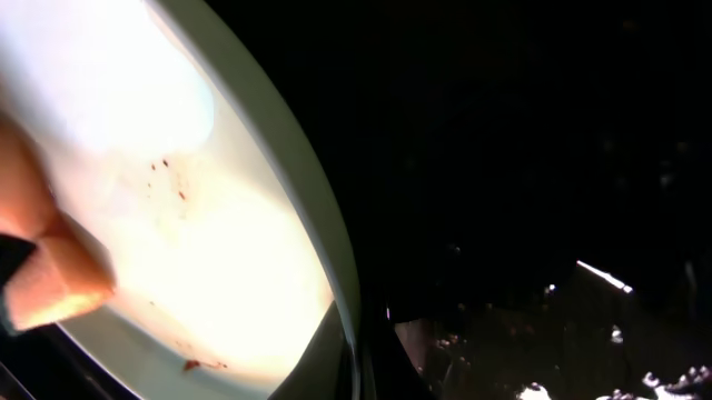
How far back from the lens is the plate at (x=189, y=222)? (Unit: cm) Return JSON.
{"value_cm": 12.0}
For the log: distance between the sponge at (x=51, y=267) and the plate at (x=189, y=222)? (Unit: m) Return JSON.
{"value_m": 0.087}
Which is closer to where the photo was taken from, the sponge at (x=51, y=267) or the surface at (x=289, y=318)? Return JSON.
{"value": "surface at (x=289, y=318)"}
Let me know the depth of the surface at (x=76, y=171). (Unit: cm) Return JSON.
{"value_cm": 13.7}
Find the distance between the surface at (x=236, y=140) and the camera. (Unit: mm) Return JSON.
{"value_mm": 94}
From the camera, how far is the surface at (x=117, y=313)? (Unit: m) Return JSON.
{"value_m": 0.179}
